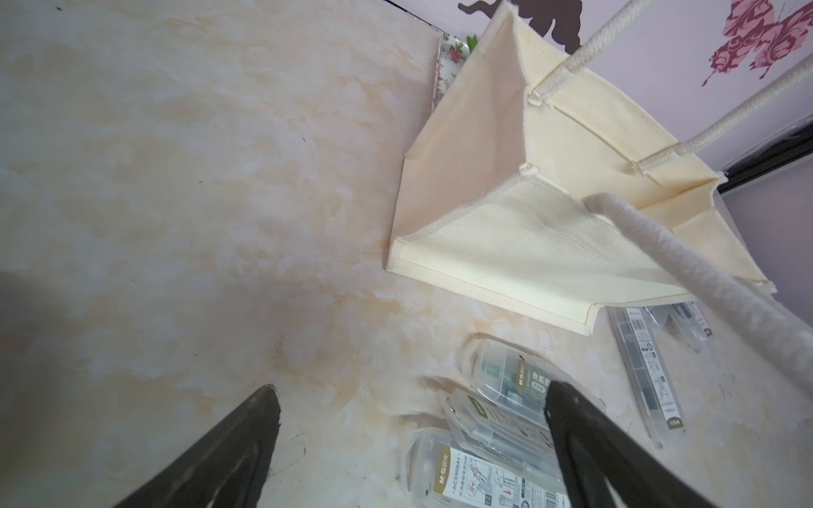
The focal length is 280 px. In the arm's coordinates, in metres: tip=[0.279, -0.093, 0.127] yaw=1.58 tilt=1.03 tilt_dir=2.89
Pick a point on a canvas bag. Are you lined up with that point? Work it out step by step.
Canvas bag: at (498, 235)
Spot straight below the gripper: (343, 408)
Error right in the picture ≈ 0.075 m
Error up in the picture ≈ 0.092 m
Picture right, in the arm's axes = (cos(yaw), sin(yaw)) = (cos(1.58), sin(1.58)) = (-0.009, 1.000)
Picture up, in the arm's axes = (-sin(yaw), cos(yaw)) = (-1.000, -0.009)
Move = error right * picture right + error up * picture up = 0.075 * (-0.009, 1.000) + 0.092 * (-1.000, -0.009) = (-0.093, 0.074) m
Target = tip + move = (0.279, -0.093) + (-0.093, 0.074) = (0.186, -0.019) m
Distance to move = sqrt((-0.093)^2 + 0.074^2) = 0.119 m
Lined up (within 0.02 m)? 0.119 >= 0.02, so no
